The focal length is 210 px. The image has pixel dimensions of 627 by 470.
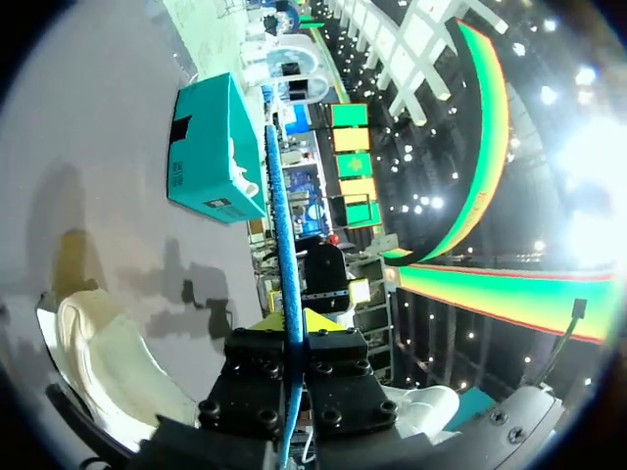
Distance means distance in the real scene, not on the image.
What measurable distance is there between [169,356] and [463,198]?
200.40 inches

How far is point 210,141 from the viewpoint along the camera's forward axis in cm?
34.0

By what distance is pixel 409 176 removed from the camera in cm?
545.6

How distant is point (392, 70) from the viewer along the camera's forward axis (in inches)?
169.52

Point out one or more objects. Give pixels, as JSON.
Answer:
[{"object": "insole", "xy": [279, 225]}, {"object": "shoe", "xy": [99, 363]}]

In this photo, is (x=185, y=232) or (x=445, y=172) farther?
(x=445, y=172)

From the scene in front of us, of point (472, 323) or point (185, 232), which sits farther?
point (472, 323)

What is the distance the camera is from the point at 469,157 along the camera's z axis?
3.20 m

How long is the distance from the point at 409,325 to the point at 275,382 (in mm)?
7376

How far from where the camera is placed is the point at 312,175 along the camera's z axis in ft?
21.56

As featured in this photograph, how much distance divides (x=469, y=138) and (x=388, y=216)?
3.98 metres

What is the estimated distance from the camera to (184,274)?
362mm

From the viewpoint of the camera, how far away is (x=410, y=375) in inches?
213.48

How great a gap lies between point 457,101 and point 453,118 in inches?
18.73

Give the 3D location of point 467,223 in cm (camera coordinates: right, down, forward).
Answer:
(341.7, -20.2, 339.2)

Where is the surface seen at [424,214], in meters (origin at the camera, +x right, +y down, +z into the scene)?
(3.264, -0.506, 5.018)

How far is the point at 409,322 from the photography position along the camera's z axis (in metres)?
5.80

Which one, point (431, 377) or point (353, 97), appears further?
point (353, 97)
